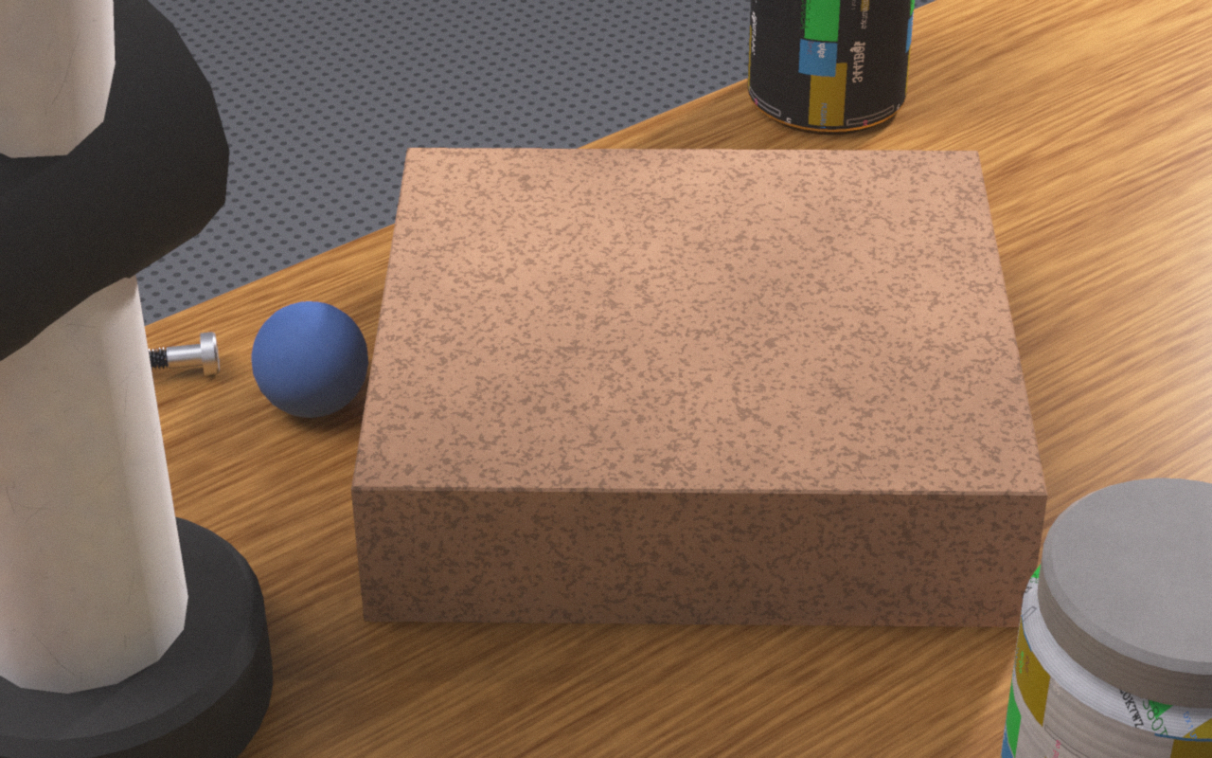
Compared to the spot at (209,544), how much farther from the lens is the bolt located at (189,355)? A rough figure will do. 115 millimetres
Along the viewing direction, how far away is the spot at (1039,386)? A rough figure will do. 803 millimetres
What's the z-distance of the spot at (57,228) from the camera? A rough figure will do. 541 millimetres
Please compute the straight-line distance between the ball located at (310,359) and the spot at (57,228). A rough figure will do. 229 millimetres
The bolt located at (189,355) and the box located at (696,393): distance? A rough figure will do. 197 millimetres
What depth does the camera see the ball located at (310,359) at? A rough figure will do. 765 millimetres
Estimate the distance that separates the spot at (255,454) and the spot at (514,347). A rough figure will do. 106 millimetres
